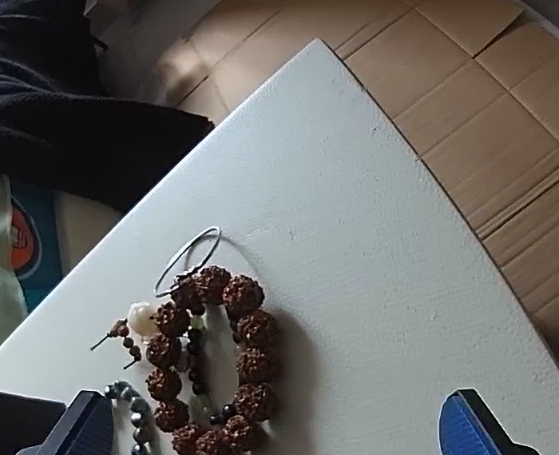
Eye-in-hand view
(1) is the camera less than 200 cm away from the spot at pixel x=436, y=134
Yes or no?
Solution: yes
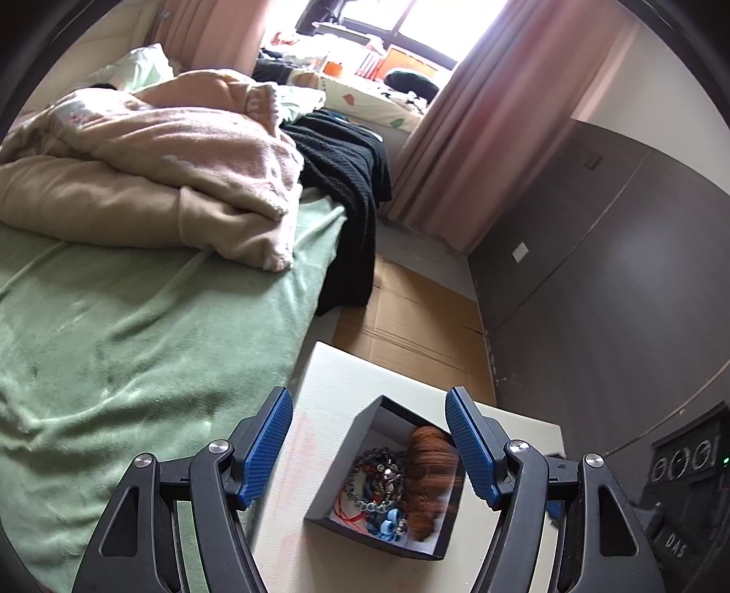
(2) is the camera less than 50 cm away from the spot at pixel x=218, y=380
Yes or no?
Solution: yes
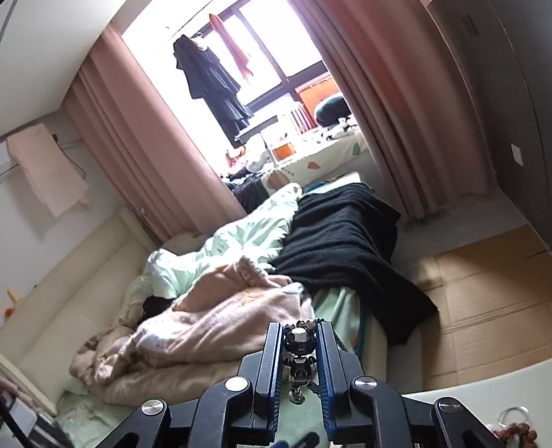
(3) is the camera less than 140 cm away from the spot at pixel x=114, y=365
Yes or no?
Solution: yes
